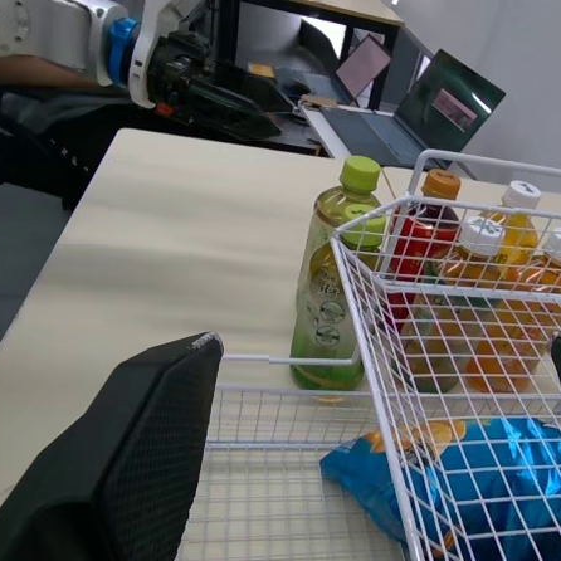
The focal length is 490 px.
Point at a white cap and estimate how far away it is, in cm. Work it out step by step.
Position in the image: (479, 233)
Opposite edges: (460, 228), (500, 243)
Size in pixels = √((500 − 460)² + (243 − 228)²) = 43 px
Real size ≈ 2.9 cm
Distance from the camera = focal length × real size ÷ size in pixels = 490 × 2.9 ÷ 43 = 33.0 cm
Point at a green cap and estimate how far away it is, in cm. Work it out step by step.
Position in the image: (362, 172)
Opposite edges: (342, 168), (377, 177)
Size in pixels = √((377 − 342)² + (177 − 168)²) = 36 px
Real size ≈ 2.3 cm
Distance from the camera = focal length × real size ÷ size in pixels = 490 × 2.3 ÷ 36 = 31.3 cm
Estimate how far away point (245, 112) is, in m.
0.356
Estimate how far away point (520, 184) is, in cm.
42.2
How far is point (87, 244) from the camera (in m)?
0.464
